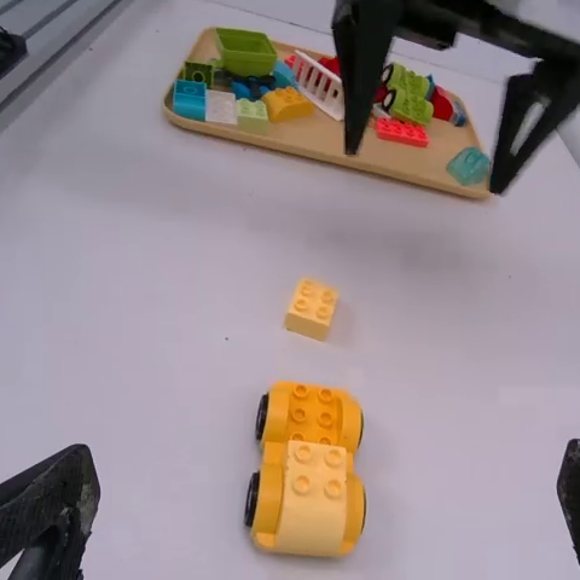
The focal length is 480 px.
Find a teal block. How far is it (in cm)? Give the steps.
Location: (468, 168)
Endpoints: (457, 180), (483, 153)
Apparent span = sqrt((483 - 457)**2 + (180 - 153)**2) = 37 px
Physical span ~ 4.1 cm
Distance from the camera = focal length * physical span / apparent span = 480 * 4.1 / 37 = 53.2 cm
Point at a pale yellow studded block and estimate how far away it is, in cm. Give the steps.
Location: (313, 305)
Endpoints: (303, 333), (321, 283)
Apparent span = sqrt((321 - 303)**2 + (333 - 283)**2) = 53 px
Physical span ~ 4.0 cm
Distance from the camera = focal length * physical span / apparent span = 480 * 4.0 / 53 = 36.2 cm
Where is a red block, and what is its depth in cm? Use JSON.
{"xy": [390, 129], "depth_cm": 56.4}
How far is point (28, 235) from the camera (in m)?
0.34
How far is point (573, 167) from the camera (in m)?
0.67
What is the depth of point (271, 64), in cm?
53.1
